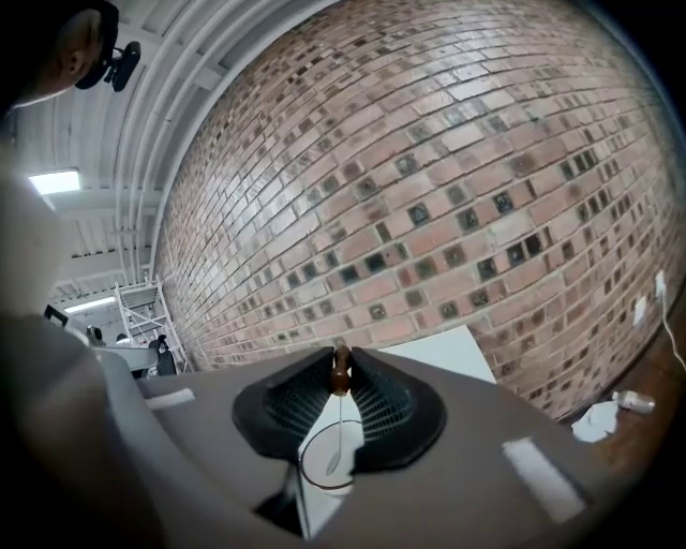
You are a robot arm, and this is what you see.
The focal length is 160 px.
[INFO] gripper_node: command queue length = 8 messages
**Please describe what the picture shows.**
The picture shows a wide-angle indoor view of a dark two-fingered gripper with a slender wooden-handled implement above a round, brown-rimmed item, with part of a person at the left and pipes along the ceiling.

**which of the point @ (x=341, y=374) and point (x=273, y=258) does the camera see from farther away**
Point (x=273, y=258).

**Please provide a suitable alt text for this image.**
A fisheye view shows a black gripper holding a wooden-handled utensil over a grey surface in a room with exposed masonry.

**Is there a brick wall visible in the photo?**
Yes, a brick wall is visible in the photo.

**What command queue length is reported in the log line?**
The reported command queue length is 8 messages.

